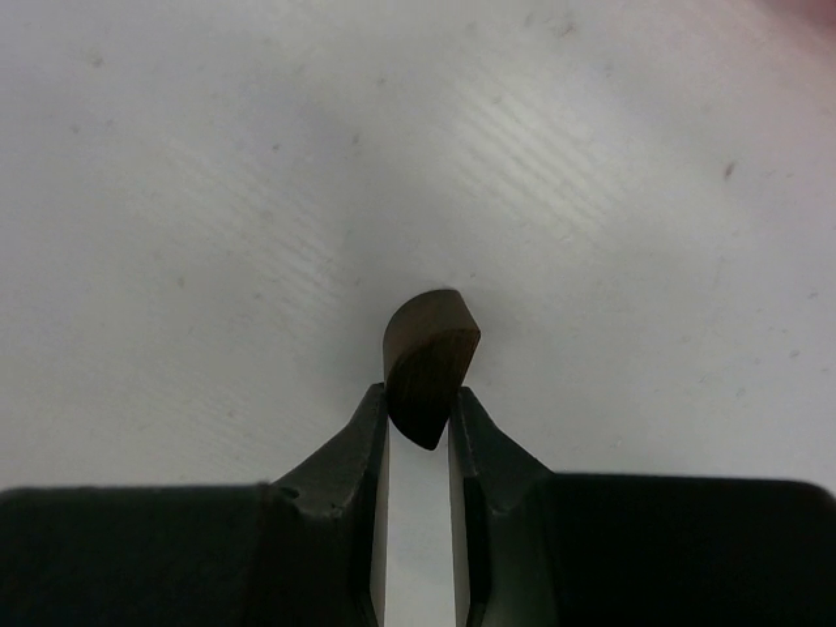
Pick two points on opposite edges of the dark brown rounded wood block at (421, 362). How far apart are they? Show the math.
Actual span ≈ 3.9 cm
Edges: (396, 425), (451, 289)
Apparent span = √((451 - 396)² + (425 - 289)²) = 147 px
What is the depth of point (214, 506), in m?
0.03
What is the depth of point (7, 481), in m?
0.17
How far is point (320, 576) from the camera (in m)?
0.05
